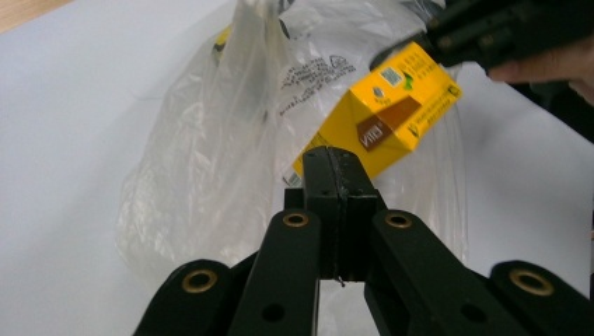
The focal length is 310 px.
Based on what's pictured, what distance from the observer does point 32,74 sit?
0.21 m

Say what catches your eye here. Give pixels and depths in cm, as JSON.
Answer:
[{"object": "carton", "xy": [381, 118], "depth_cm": 13.5}, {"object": "bag", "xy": [212, 160], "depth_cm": 20.8}]

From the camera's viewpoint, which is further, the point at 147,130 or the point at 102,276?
the point at 147,130

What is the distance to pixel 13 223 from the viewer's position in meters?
0.17

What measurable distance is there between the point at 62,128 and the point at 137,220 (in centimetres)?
8.2

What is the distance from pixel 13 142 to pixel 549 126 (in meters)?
0.50

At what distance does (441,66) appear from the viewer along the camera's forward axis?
19.3cm

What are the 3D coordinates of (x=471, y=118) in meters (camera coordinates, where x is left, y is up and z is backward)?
(-0.182, 0.052, -0.315)

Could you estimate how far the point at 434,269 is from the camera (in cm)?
5.8

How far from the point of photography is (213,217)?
0.657ft

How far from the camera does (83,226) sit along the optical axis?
0.583 feet

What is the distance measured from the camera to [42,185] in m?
0.18

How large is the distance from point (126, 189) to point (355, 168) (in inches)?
6.25

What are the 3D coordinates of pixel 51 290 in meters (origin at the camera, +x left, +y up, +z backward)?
(0.132, -0.065, -0.161)

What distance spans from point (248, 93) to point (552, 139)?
1.129ft

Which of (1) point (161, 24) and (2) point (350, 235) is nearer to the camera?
(2) point (350, 235)

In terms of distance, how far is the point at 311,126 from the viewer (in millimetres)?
250

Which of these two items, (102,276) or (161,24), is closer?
(102,276)
